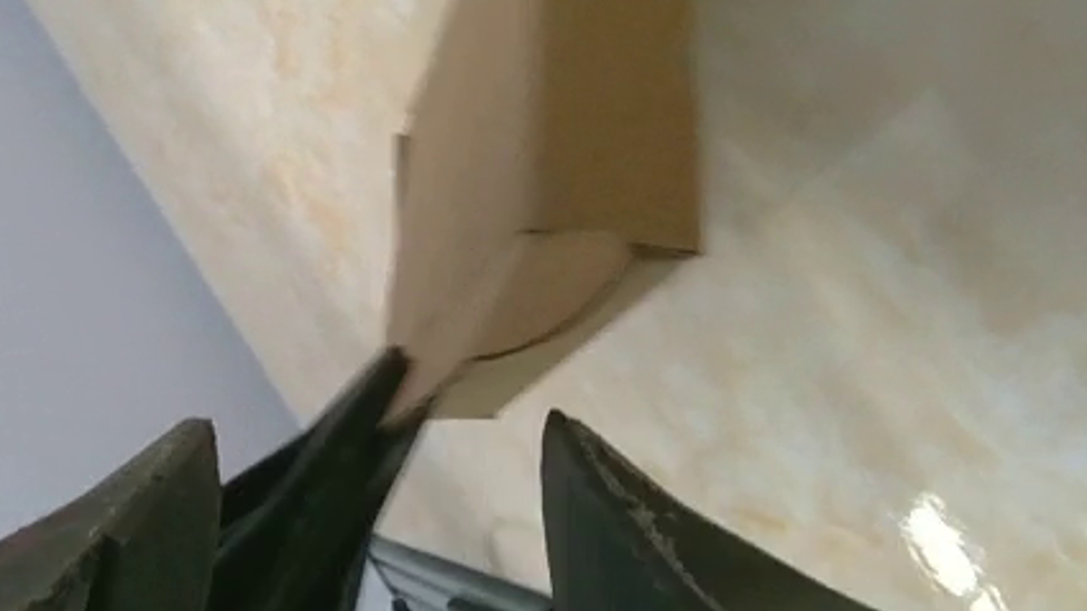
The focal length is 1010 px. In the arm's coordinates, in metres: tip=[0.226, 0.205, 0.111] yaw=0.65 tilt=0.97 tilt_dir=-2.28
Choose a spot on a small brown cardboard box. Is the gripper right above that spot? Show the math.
Small brown cardboard box: at (546, 200)
Going straight down, the gripper lands at: (551, 326)
Offset right in the image: about -0.007 m
Offset up in the image: about 0.027 m
Image right, in the arm's axes = (cos(yaw), sin(yaw)) = (cos(0.65), sin(0.65)) = (0.796, 0.605)
Image up, in the arm's axes = (-sin(yaw), cos(yaw)) = (-0.605, 0.796)
Move = offset right * image right + offset up * image up = -0.007 * (0.796, 0.605) + 0.027 * (-0.605, 0.796) = (-0.022, 0.017) m
Target = tip + move = (0.226, 0.205) + (-0.022, 0.017) = (0.204, 0.222) m
Length of the move = sqrt((-0.022)^2 + 0.017^2) = 0.028 m
Lined up (within 0.02 m)? 0.028 >= 0.02, so no
